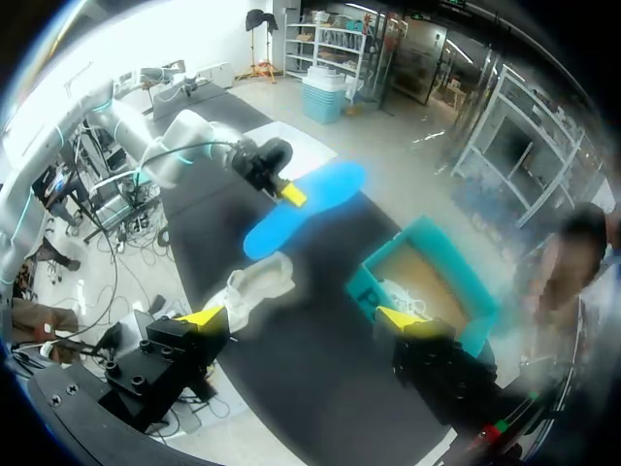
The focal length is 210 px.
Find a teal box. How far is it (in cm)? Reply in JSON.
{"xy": [423, 235], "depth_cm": 56.4}
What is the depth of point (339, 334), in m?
0.487
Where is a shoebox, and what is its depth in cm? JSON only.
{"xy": [419, 259], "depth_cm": 60.4}
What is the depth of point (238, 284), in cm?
45.4
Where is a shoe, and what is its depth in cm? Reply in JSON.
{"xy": [266, 279], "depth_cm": 50.9}
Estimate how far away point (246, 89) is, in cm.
332.9
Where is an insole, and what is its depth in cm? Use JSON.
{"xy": [331, 184], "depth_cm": 35.0}
